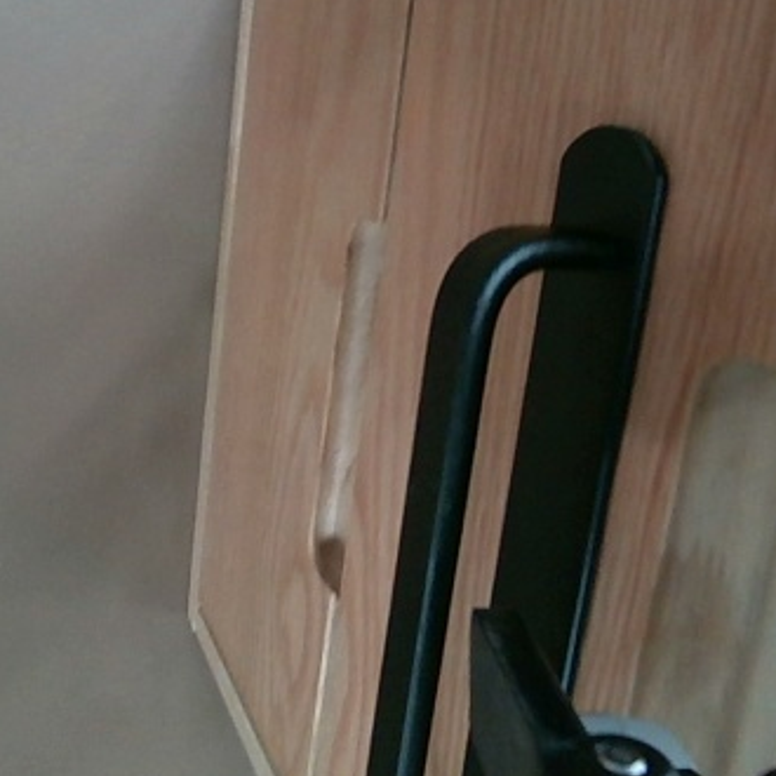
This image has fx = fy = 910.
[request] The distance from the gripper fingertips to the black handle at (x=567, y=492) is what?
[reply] 7.9cm in a straight line.
